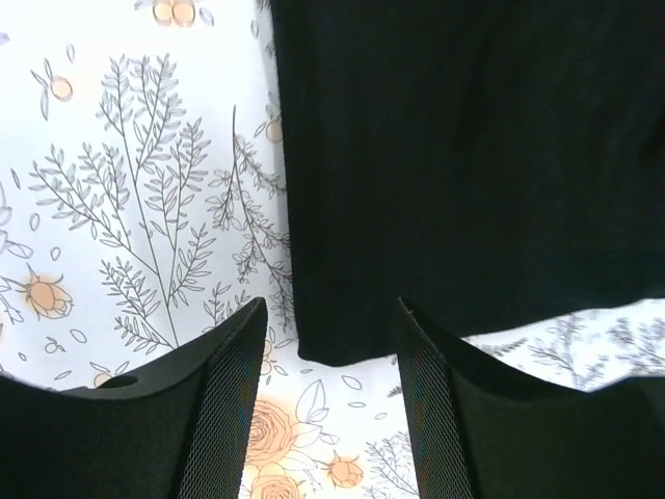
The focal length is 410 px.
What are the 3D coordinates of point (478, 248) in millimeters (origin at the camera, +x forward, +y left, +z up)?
(194, -69, 2)

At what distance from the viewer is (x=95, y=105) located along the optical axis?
0.166 m

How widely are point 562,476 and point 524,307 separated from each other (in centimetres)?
17.6

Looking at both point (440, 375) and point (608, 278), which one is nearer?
point (440, 375)

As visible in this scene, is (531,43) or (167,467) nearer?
(167,467)

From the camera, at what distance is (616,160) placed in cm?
19.2

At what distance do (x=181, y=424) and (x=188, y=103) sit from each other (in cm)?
14.2

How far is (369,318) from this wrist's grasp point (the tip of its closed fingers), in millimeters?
53

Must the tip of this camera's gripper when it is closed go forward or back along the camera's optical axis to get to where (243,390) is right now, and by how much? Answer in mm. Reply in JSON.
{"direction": "back", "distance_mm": 39}

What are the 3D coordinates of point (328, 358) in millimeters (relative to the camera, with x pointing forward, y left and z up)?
(202, 2, -51)

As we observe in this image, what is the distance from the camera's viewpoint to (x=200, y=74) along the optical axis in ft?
0.549

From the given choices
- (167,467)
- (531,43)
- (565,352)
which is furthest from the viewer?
(565,352)

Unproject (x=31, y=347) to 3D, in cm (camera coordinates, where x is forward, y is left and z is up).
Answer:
(18.6, 13.9, -4.3)

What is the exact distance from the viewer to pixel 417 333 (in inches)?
4.25

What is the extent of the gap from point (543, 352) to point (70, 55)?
0.261 meters

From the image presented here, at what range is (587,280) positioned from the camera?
0.675 ft

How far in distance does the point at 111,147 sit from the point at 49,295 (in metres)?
0.073

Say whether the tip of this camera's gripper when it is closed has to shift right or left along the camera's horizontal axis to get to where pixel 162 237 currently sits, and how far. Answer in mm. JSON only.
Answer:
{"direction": "left", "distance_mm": 74}

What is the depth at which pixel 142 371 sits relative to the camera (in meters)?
0.082

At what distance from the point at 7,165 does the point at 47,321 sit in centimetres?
7.0

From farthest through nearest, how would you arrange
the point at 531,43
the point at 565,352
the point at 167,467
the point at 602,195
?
the point at 565,352 → the point at 602,195 → the point at 531,43 → the point at 167,467

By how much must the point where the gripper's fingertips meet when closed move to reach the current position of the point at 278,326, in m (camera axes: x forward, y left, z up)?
(0.048, 0.025, -0.016)

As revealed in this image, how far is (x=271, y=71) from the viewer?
0.558 feet

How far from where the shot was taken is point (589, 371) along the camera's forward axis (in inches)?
8.82

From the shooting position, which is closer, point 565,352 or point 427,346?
point 427,346

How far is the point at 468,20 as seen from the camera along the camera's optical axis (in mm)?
170

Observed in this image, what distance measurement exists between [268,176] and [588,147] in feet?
0.488
